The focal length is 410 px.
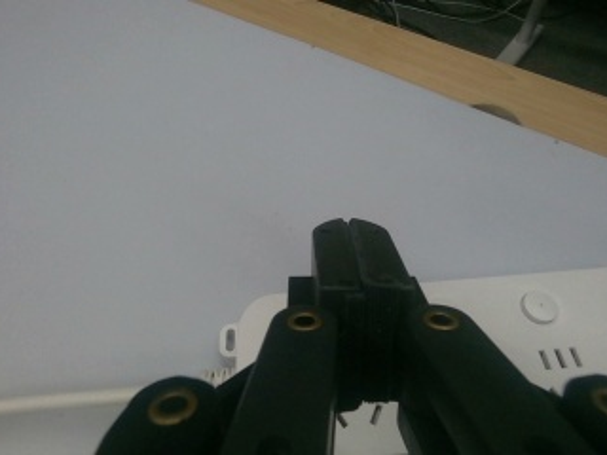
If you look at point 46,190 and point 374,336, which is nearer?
point 374,336

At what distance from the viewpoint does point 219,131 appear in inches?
11.39

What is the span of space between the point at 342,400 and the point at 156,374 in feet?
0.466

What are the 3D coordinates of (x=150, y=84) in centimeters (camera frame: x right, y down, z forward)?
(-12.0, -11.3, 32.2)

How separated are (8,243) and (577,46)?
1828 mm

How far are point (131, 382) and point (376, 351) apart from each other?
0.509 ft

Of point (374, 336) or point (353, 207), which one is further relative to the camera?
point (353, 207)

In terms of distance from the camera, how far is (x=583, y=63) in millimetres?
1423

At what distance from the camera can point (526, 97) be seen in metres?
0.327

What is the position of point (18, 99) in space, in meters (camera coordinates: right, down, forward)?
(-0.219, -0.098, 0.313)

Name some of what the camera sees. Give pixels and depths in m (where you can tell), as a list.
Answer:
- strip (585,323): 0.173 m
- cable (16,406)

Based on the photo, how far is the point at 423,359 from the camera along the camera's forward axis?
0.211 feet

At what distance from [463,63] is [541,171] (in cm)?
14.0

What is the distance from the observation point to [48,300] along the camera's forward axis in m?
0.215

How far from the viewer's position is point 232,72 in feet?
1.079

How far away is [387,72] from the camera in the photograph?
343mm

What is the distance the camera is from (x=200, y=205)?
0.251 meters

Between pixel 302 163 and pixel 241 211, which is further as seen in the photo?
pixel 302 163
